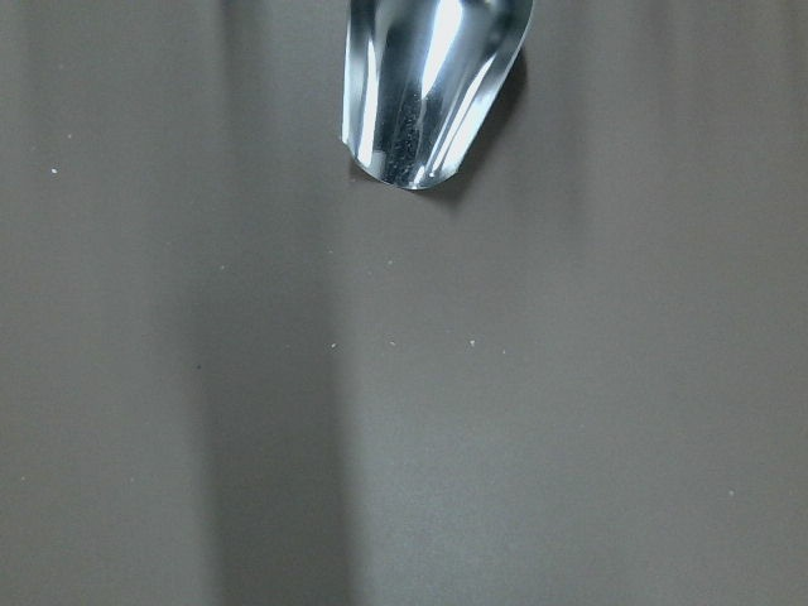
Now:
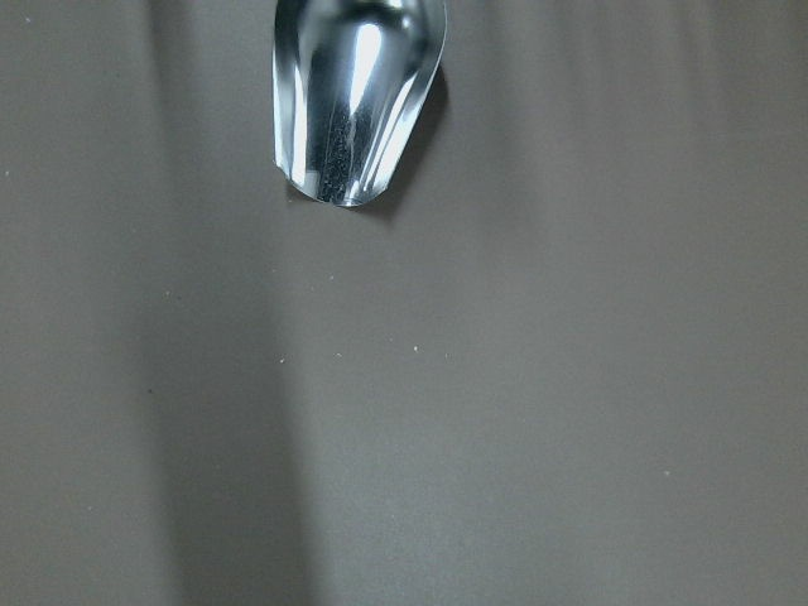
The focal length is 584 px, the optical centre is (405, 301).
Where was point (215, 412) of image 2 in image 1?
[262, 393]
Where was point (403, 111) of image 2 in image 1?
[479, 93]
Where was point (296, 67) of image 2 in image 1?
[370, 40]
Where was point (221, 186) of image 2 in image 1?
[283, 161]
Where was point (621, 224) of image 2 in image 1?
[701, 226]
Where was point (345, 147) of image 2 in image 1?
[413, 126]
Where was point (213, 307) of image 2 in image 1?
[267, 286]
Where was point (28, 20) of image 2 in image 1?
out of view
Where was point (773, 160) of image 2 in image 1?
out of view
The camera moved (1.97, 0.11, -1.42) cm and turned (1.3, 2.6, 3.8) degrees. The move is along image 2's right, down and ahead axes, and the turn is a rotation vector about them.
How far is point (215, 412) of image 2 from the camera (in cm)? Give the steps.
Match in image 1: (262, 393)
Lens distortion: small
Without the rotation = (262, 393) rotated by (-1.3, -2.6, -3.8) degrees = (240, 418)
Parallax in x = 240 − 215 = 25 px
Pixels from centre = 240 − 405 = -165 px
Depth = (focal length × move right − pixels from centre × move ahead) / parallax = (584 × 1.97 − (-165) × (-1.42)) / 25 = (1150.48 − 234.3) / 25 = 916.18 / 25 = 36.6 cm
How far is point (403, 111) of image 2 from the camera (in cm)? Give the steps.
Match in image 1: (479, 93)
Lens distortion: small
Without the rotation = (479, 93) rotated by (-1.3, -2.6, -3.8) degrees = (438, 105)
Parallax in x = 438 − 403 = 35 px
Pixels from centre = 438 − 405 = 33 px
Depth = (focal length × move right − pixels from centre × move ahead) / parallax = (584 × 1.97 − 33 × (-1.42)) / 35 = (1150.48 − (-46.86)) / 35 = 1197.34 / 35 = 34.2 cm
